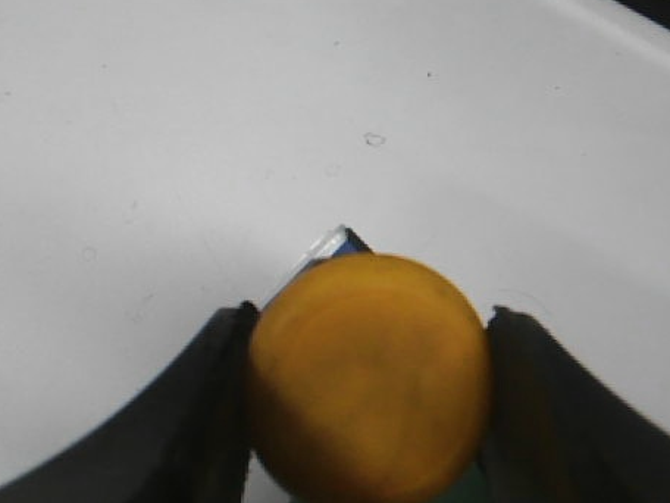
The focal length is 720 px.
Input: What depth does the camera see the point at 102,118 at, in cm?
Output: Roughly 29.9 centimeters.
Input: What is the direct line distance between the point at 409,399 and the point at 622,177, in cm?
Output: Roughly 25.5 centimeters.
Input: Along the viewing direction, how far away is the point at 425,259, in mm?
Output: Roughly 311 millimeters.
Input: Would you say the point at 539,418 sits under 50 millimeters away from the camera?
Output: No.
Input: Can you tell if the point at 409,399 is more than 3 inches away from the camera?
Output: Yes.
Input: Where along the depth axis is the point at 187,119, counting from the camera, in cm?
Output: Roughly 30.3 centimeters.
